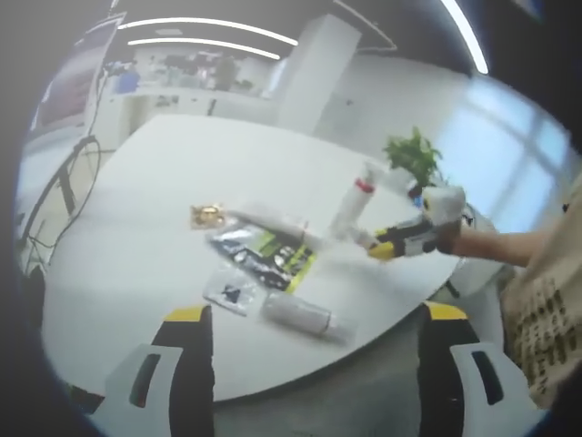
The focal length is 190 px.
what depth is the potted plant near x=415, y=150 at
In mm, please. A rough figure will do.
928 mm.
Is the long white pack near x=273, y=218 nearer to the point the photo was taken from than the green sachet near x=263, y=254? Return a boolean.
False
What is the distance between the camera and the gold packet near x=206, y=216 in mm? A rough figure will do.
309 mm.
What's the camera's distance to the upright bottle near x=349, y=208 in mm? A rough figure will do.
381 mm.
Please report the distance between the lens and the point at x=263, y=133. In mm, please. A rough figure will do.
890 mm.
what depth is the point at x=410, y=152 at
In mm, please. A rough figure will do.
937 mm.
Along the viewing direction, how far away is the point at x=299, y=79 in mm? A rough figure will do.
2155 mm.
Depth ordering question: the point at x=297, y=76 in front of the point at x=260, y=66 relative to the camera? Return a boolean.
True
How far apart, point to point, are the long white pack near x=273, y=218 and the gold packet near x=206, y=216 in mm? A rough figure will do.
122 mm.
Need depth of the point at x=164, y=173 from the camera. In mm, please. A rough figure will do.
348 mm.
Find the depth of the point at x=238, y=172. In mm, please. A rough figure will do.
478 mm.
